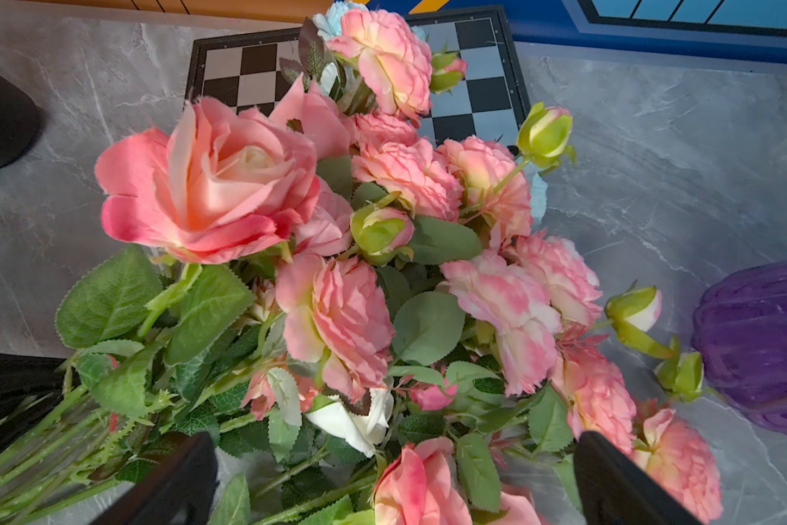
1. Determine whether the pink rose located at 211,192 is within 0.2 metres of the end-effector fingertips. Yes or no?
Yes.
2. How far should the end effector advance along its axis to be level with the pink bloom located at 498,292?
0.091 metres.
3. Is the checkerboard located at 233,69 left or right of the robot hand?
Left.
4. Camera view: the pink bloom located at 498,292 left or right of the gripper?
Right.
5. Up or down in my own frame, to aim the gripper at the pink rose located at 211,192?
Up.
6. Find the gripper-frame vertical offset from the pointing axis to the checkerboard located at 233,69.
0.069 metres up.
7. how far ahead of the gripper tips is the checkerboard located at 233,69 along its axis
0.325 metres.
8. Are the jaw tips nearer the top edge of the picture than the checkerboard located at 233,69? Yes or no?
No.
